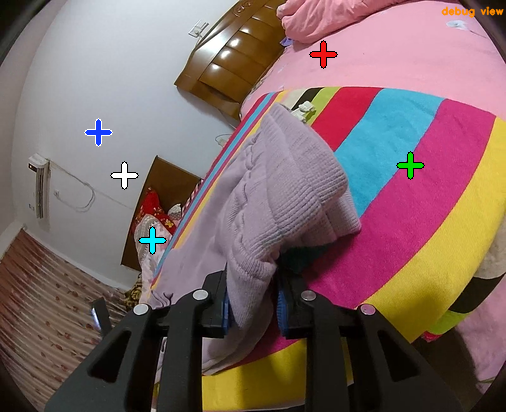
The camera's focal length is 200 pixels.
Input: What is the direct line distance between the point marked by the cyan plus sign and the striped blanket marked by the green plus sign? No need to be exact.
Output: 1606 mm.
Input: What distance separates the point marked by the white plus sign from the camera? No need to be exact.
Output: 1566 mm.
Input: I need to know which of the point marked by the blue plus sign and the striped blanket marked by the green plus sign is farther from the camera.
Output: The point marked by the blue plus sign.
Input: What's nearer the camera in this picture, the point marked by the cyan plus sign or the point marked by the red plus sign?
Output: The point marked by the red plus sign.
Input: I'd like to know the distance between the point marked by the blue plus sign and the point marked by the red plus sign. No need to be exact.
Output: 1894 mm.
